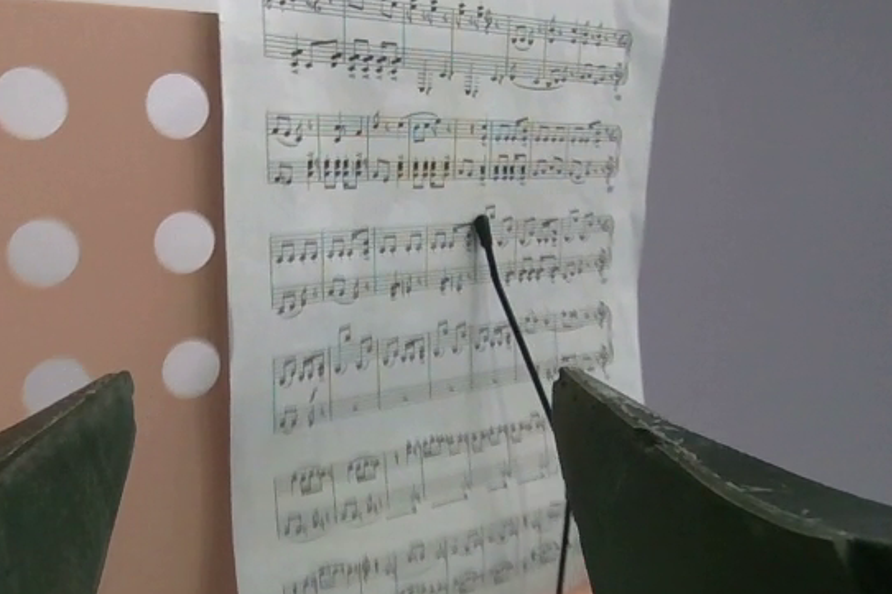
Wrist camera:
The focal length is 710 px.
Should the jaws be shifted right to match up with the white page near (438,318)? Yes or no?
yes
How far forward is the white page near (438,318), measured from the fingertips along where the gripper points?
Around 10 centimetres to go.
